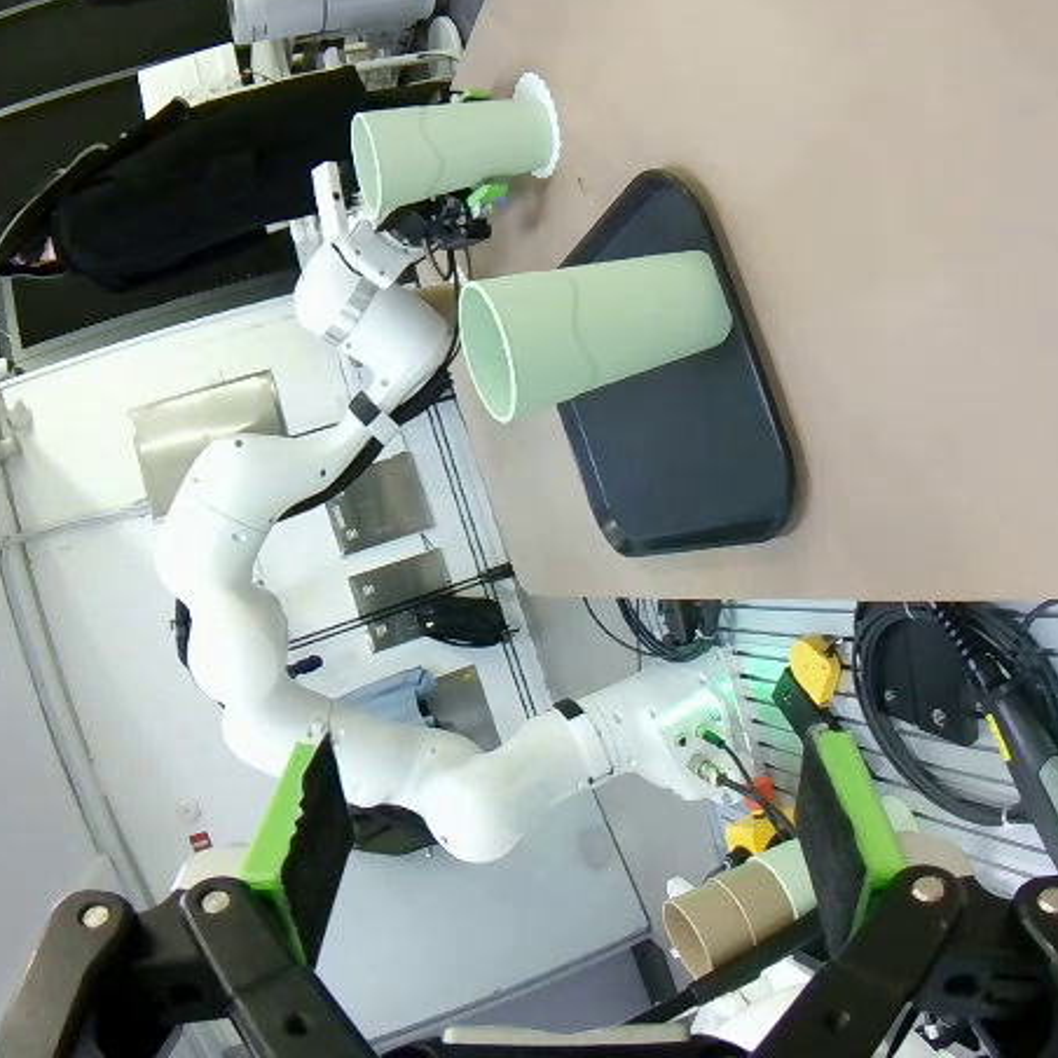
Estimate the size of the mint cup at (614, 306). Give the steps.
Physical span ≈ 16.8 cm
Endpoints: (467, 360), (714, 271)
Span in pixels = √((714 - 467)² + (360 - 271)²) = 263 px
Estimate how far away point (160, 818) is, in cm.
364.0
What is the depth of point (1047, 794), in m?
0.50
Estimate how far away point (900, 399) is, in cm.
41.5
